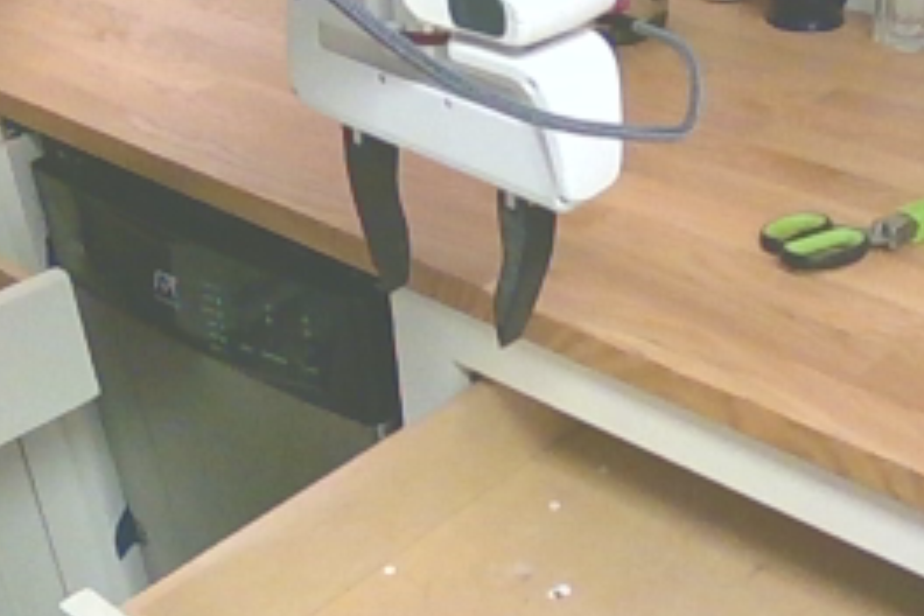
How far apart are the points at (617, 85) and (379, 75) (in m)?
0.13
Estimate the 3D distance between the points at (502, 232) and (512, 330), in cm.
5.7
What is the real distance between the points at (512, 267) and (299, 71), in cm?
15.7
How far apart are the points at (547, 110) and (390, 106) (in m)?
0.11
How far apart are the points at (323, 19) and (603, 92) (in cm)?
16.5
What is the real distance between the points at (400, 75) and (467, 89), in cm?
4.3
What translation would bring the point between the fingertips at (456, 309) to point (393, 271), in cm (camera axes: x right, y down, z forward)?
-3.5, -2.1, 0.9
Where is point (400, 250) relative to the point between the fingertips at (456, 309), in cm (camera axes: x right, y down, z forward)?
-3.1, -3.3, 0.8
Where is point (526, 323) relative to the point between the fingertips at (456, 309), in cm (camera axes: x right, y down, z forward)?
3.9, 0.8, -3.0
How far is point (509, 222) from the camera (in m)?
0.65
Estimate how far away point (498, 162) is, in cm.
62.7
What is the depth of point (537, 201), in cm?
64.0
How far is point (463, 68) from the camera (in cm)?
61.9
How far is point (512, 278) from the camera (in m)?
0.67
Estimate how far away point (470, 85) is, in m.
0.62
